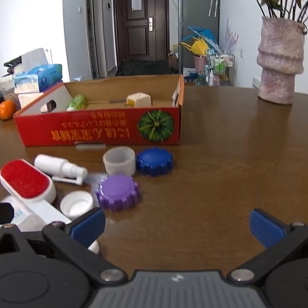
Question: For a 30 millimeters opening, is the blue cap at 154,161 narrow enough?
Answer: nope

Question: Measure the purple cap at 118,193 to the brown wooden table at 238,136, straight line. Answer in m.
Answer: about 0.249 meters

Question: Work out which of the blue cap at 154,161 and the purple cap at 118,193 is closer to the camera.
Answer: the purple cap

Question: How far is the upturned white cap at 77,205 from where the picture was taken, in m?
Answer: about 0.238 meters

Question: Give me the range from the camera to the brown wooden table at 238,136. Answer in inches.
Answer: about 15.9 inches

